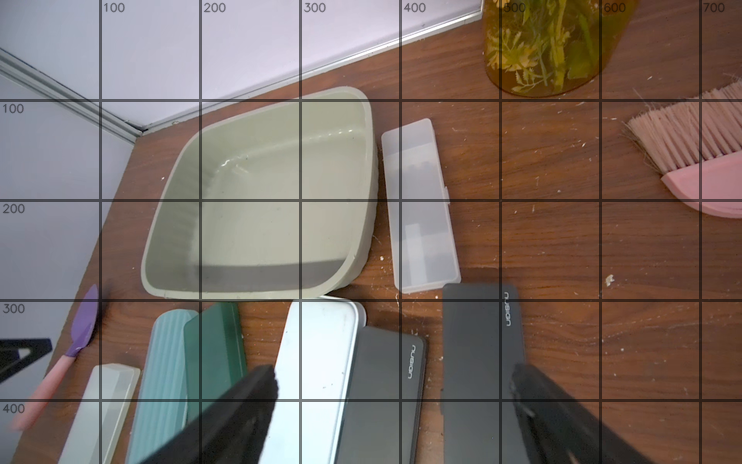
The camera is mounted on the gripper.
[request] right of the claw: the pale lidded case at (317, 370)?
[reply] No
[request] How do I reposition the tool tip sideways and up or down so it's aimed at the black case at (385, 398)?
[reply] Just 0.5 cm to the right and 14.9 cm down.
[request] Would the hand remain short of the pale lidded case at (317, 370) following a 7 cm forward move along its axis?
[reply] Yes
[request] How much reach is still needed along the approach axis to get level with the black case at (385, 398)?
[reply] Looks like 9.0 cm.
